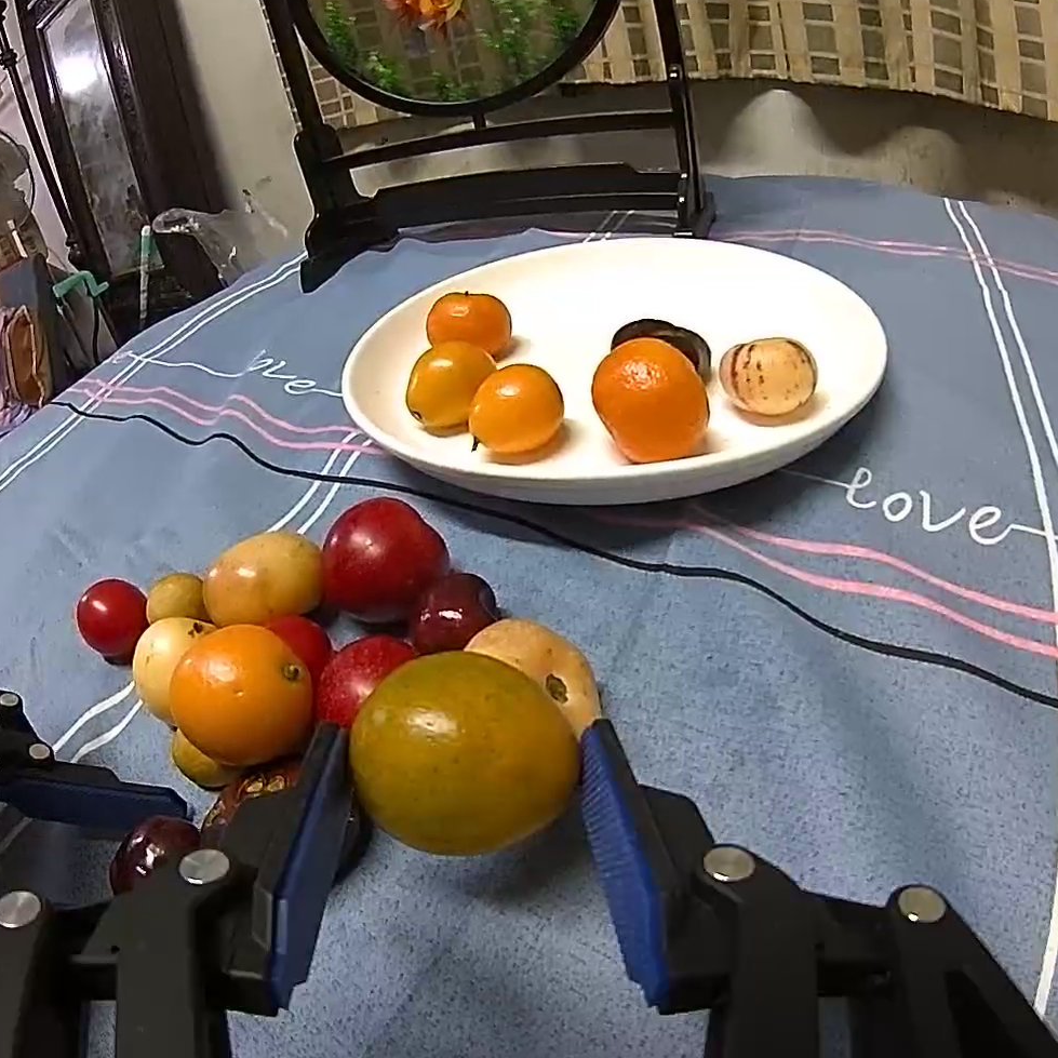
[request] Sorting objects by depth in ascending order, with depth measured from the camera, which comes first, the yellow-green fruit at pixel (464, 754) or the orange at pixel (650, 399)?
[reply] The yellow-green fruit.
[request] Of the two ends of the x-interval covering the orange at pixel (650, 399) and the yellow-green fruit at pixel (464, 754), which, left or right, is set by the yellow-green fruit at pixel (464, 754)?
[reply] Left.
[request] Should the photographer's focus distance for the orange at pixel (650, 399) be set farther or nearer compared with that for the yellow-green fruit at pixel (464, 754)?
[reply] Farther.
